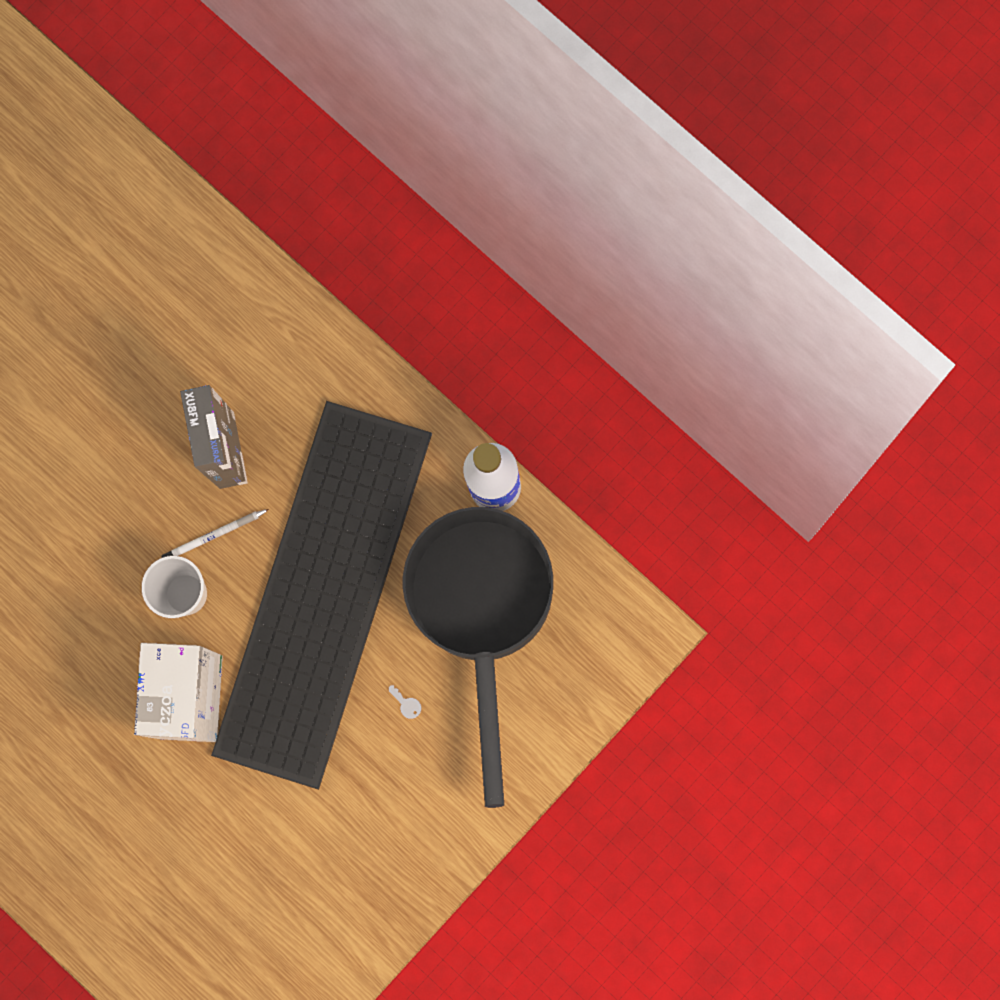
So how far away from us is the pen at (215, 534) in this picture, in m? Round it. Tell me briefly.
The z-distance from the camera to the pen at (215, 534) is 2.7 m.
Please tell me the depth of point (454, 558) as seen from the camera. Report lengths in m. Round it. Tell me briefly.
The estimated depth of point (454, 558) from the camera is 2.7 m.
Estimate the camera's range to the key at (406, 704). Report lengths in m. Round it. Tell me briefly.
Seen from the camera, the key at (406, 704) lies at a depth of 2.7 m.
